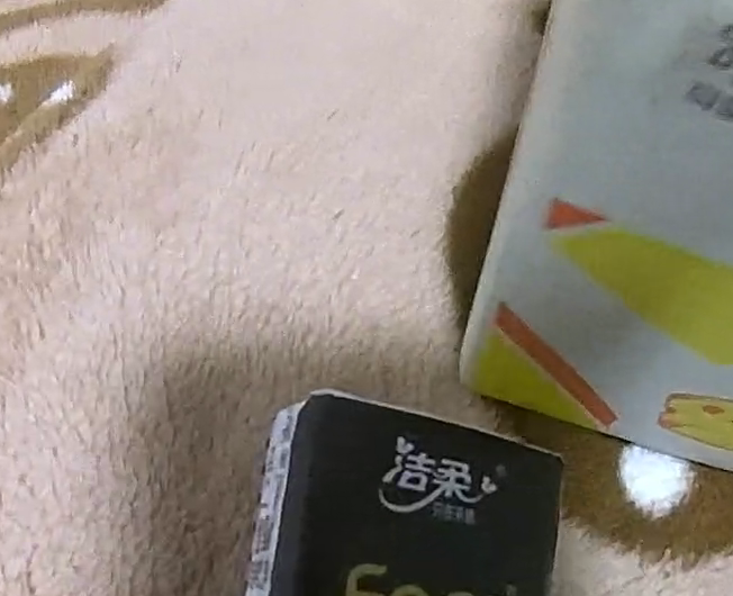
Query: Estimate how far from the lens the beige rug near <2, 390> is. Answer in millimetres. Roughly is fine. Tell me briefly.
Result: Looks like 141 mm.
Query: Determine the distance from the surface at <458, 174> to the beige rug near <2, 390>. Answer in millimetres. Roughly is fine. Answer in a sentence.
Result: They're about 119 mm apart.
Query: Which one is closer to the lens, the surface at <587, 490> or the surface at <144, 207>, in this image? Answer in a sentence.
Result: The surface at <587, 490> is closer.
